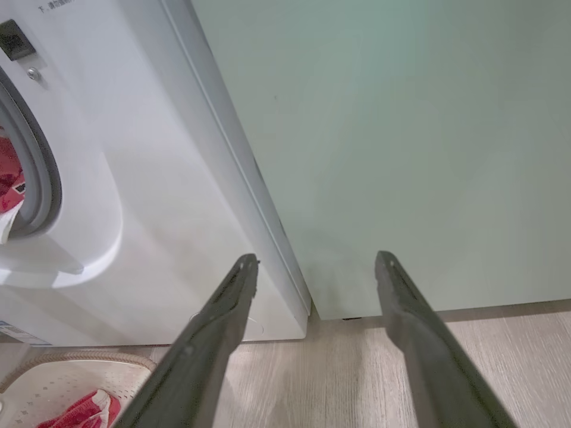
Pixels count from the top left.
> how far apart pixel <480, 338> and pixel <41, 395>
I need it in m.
0.685 metres.
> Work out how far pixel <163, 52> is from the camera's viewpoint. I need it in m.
0.189 metres.
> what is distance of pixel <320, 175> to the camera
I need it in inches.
9.2 inches.
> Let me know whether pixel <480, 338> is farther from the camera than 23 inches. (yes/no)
No.
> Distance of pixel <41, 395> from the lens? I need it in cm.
45.7 centimetres.
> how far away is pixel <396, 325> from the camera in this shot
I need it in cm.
7.3 centimetres.
